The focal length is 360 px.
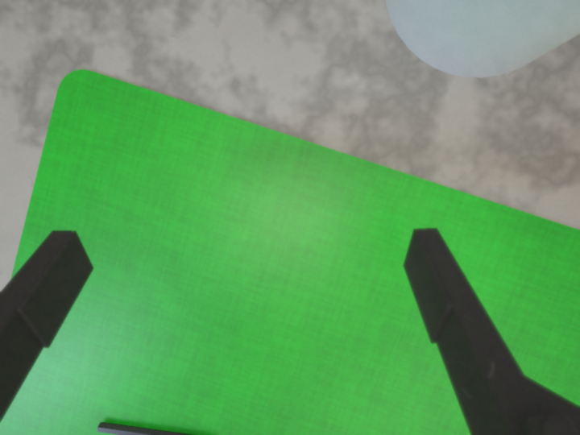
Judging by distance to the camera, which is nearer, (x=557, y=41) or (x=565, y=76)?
(x=557, y=41)

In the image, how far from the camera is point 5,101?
138 mm

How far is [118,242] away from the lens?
5.48 inches

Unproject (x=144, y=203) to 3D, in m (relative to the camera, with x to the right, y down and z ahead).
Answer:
(-0.055, -0.005, 0.137)

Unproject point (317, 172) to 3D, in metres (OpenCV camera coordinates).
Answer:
(0.010, -0.016, 0.132)

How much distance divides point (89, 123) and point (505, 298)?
0.17 meters

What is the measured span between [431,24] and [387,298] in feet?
0.30

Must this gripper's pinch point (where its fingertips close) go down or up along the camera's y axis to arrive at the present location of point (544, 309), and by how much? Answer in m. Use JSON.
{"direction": "down", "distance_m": 0.025}

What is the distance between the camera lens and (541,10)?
0.08 meters

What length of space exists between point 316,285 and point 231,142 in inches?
2.43

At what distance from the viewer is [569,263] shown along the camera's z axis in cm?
12.8

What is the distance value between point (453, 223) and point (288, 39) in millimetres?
89

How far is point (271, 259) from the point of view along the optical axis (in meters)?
0.14

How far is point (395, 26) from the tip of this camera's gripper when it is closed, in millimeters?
94

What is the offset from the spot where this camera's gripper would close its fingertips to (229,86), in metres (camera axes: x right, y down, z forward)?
(-0.011, -0.057, 0.035)

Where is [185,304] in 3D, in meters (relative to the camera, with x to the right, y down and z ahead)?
(-0.041, 0.034, 0.140)

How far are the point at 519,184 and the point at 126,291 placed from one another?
5.99 inches

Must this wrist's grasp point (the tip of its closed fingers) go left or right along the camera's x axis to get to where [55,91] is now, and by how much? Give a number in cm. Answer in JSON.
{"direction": "left", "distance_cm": 7.8}

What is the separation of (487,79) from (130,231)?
14.2 cm

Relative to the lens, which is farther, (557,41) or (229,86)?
(229,86)

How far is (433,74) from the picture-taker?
0.13m

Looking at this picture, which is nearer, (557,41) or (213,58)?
(557,41)

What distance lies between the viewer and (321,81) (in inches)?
5.10

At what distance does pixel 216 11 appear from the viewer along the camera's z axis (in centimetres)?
13.0

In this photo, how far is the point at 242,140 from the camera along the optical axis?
0.13 meters
